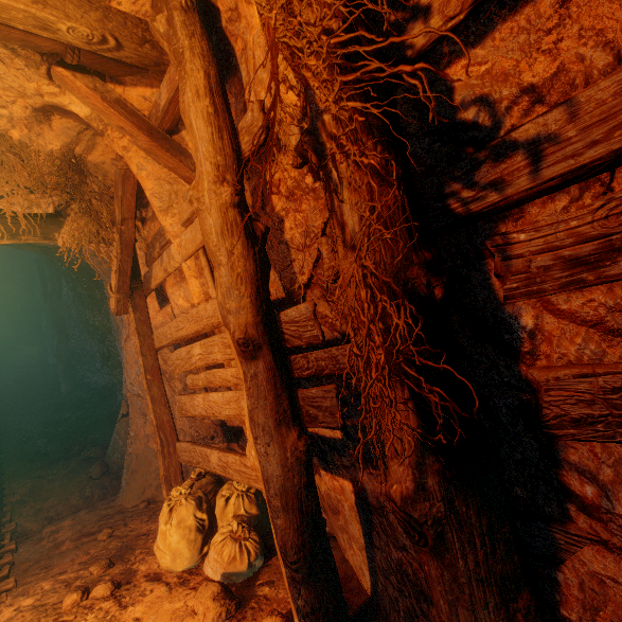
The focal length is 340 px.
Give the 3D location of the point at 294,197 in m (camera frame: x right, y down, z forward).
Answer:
(-0.11, -0.75, 2.22)

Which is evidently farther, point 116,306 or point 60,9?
point 116,306

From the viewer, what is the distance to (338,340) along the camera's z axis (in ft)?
7.66

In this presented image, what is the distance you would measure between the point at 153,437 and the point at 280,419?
4316mm

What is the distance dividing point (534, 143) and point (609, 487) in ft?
3.65

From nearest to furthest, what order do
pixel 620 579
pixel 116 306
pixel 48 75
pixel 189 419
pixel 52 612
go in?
pixel 620 579 < pixel 48 75 < pixel 52 612 < pixel 116 306 < pixel 189 419

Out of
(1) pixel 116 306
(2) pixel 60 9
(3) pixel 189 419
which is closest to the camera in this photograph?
(2) pixel 60 9

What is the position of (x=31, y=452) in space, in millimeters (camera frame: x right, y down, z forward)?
(-5903, 2983, 7139)

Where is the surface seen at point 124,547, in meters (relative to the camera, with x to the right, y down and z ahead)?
(-2.15, 2.71, 3.93)

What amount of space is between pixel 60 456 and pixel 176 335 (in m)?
5.94

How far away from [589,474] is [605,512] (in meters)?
0.11

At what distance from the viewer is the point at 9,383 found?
1076cm

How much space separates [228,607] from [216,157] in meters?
3.25

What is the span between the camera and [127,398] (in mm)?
6449

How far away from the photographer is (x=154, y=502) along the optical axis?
508cm

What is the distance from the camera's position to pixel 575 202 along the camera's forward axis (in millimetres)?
1084

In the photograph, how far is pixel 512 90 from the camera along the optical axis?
1.20 meters

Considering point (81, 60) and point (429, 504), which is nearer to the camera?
point (429, 504)

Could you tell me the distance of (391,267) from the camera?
3.90 feet

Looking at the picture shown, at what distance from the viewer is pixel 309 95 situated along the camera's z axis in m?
1.28

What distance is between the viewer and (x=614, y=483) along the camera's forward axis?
108 cm

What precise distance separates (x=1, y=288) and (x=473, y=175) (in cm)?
1557

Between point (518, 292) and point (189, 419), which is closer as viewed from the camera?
point (518, 292)
